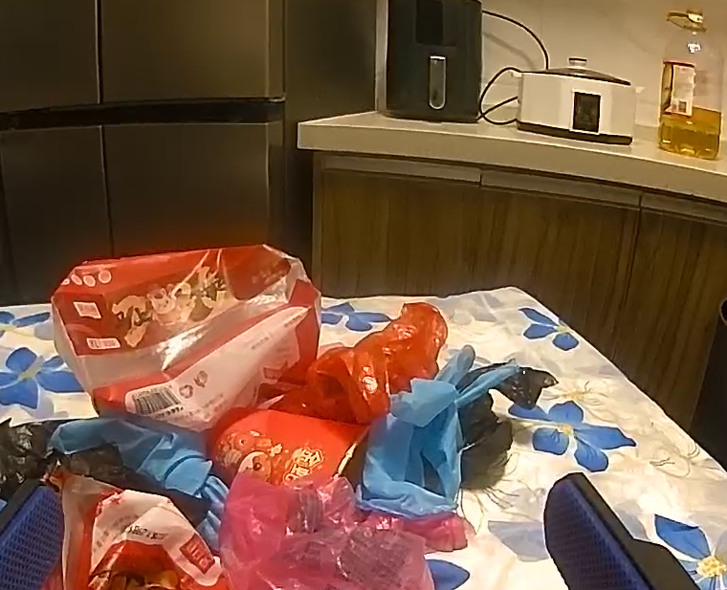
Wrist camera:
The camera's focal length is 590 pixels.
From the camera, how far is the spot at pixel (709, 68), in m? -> Around 1.128 m.
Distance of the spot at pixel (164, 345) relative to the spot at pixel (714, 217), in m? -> Around 0.983 m.
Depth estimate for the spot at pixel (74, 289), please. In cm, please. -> Around 29.1 cm.
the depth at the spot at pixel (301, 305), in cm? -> Around 34.5 cm.
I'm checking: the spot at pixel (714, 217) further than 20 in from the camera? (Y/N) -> Y.
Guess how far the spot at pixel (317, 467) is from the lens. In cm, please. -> Around 28.8 cm.
